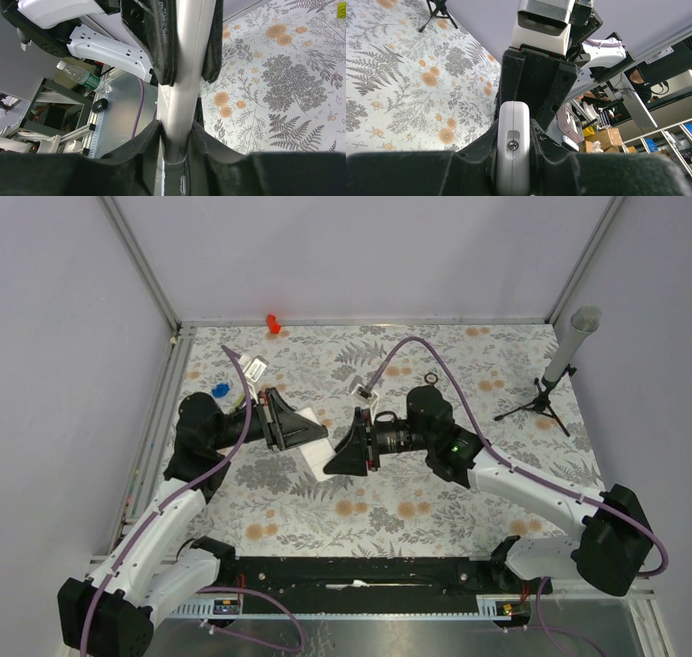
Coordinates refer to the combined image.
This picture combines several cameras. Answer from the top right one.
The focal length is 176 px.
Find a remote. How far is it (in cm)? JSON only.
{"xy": [513, 122], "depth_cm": 9.1}
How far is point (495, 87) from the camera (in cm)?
71.9
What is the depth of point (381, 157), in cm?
3.4
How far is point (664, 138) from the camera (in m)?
3.176
